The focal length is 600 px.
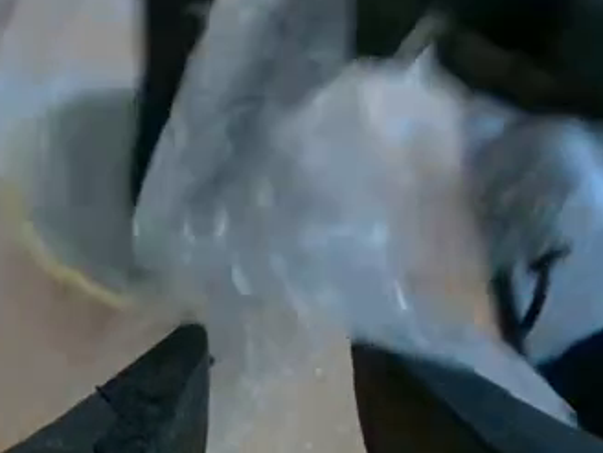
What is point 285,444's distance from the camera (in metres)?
0.253

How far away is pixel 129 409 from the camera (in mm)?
69

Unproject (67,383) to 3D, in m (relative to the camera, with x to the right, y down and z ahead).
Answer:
(-0.095, 0.064, 0.227)

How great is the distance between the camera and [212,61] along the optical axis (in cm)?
15.2

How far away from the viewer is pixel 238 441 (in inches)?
9.62

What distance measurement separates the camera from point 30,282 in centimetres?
24.6

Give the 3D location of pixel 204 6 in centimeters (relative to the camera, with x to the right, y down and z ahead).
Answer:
(-2.4, -5.4, 14.8)

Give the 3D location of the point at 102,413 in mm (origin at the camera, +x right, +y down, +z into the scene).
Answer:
(-24, 22, 67)

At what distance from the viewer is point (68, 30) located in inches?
13.88

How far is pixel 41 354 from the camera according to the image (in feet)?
0.754

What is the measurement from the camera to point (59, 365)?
0.755 feet

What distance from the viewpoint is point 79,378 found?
0.230m
